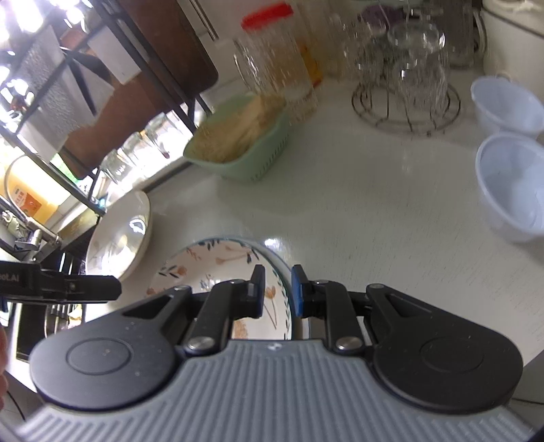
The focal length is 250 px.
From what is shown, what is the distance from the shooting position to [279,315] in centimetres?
20.9

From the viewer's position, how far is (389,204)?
24.1cm

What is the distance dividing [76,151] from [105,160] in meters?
0.078

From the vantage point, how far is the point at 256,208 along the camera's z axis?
0.308 metres

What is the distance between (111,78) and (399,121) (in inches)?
16.87

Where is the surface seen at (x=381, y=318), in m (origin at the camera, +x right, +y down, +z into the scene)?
(0.033, 0.034, 0.068)

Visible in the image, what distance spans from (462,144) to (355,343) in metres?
0.300

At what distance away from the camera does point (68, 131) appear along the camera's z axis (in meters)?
0.307

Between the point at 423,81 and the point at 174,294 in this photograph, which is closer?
the point at 174,294

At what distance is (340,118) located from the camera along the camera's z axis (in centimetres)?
33.8

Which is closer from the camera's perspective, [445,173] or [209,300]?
[209,300]

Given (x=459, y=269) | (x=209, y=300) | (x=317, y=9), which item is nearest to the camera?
(x=209, y=300)

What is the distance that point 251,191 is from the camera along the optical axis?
1.076 ft

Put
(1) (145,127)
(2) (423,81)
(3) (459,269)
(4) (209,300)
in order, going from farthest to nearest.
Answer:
(1) (145,127) → (2) (423,81) → (3) (459,269) → (4) (209,300)

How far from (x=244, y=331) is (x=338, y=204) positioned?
16.4 centimetres

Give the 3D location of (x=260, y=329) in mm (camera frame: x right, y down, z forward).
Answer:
(-14, 112, 217)

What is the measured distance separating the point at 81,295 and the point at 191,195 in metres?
0.270

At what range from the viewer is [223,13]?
1.117 feet

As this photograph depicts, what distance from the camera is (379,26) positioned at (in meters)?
0.230

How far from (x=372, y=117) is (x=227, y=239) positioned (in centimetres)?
25.2

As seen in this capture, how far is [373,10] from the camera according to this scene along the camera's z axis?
234 millimetres

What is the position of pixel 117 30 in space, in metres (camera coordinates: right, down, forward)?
(-0.211, -0.241, 0.218)
